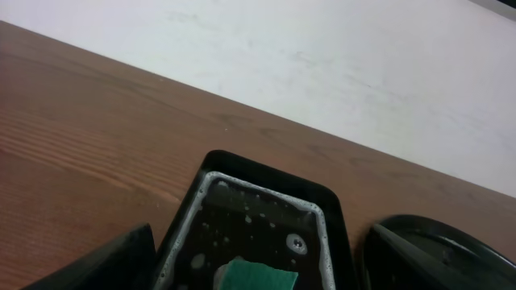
Q1. Left or right of the claw is the sponge?
A1. left

Q2. What is the distance between the camera and the sponge, in centimeters? Leave out the unit.
A2. 22.5

